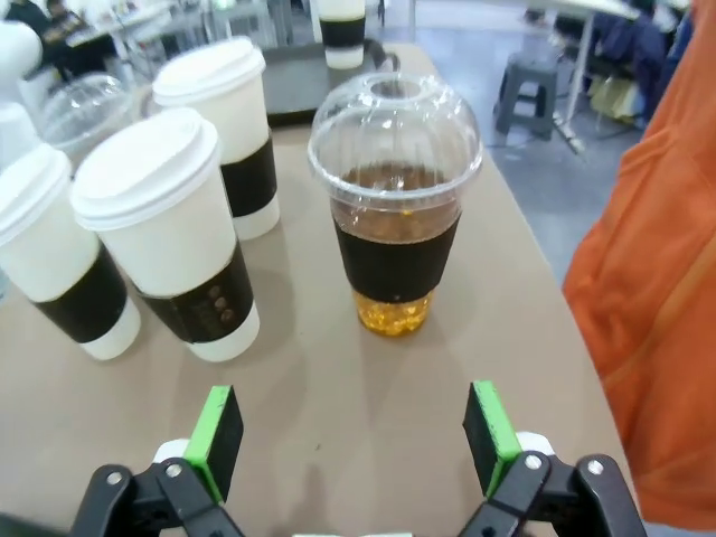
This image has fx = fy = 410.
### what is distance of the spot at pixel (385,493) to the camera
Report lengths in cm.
about 22.3 centimeters

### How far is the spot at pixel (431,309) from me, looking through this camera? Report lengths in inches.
about 12.2 inches

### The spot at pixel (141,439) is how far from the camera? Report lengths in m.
about 0.248 meters

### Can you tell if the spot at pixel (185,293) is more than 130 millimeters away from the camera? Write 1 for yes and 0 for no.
1

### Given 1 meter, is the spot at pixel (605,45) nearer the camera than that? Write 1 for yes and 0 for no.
0

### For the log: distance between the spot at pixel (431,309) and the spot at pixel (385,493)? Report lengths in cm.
about 14.5 centimeters

